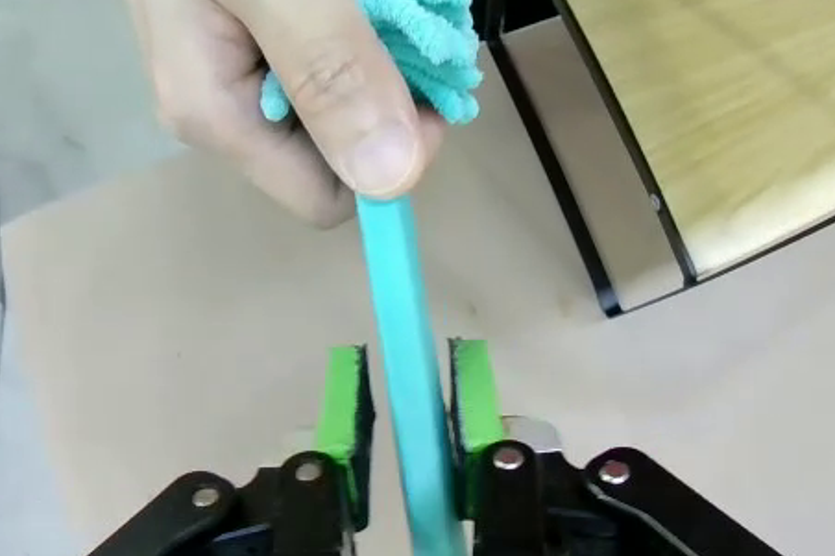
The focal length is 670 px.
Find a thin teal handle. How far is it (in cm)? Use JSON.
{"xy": [385, 222], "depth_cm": 14.1}
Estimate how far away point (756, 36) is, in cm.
26.8
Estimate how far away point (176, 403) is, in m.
0.420
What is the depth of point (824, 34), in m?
0.263
